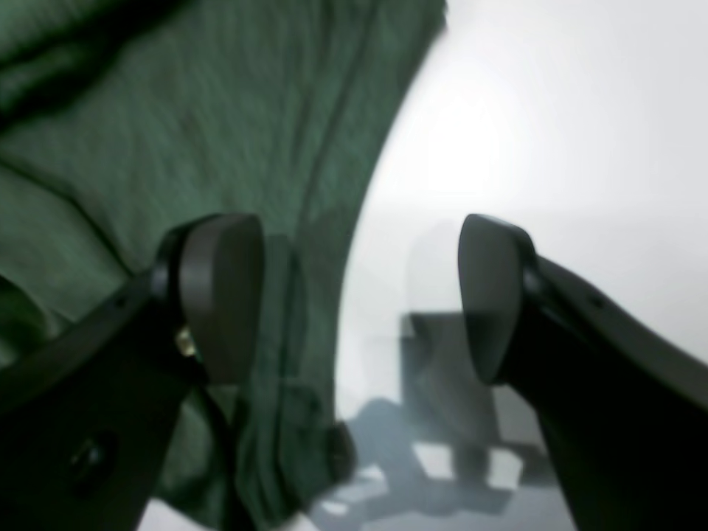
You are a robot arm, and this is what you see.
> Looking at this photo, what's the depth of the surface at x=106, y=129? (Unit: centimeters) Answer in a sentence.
I'd say 16.3 cm.
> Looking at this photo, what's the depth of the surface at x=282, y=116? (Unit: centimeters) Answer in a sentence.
I'd say 14.4 cm.
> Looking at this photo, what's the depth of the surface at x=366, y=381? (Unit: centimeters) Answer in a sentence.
I'd say 14.6 cm.
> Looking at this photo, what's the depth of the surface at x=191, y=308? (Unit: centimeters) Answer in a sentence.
I'd say 8.1 cm.
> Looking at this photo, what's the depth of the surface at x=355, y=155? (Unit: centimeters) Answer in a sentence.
I'd say 13.8 cm.
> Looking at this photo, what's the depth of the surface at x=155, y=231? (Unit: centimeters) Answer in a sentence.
I'd say 14.2 cm.
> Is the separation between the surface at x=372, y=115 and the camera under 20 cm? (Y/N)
Y.
